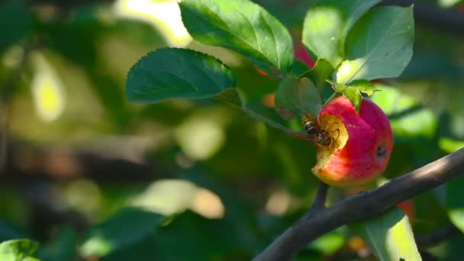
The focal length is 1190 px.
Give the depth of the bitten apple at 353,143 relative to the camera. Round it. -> 0.49m.
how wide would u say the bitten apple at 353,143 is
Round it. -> 0.04m.
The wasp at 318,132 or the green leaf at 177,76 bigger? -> The green leaf.
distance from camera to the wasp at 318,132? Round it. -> 0.49m.
